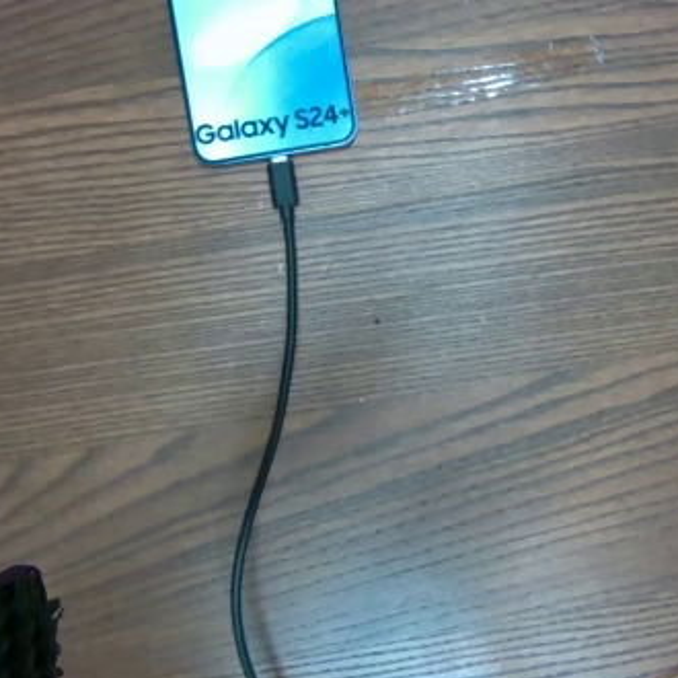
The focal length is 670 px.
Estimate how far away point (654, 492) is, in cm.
32.6
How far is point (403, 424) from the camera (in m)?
0.32
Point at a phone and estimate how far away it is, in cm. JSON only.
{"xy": [264, 64], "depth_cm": 29.7}
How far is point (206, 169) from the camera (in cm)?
30.9
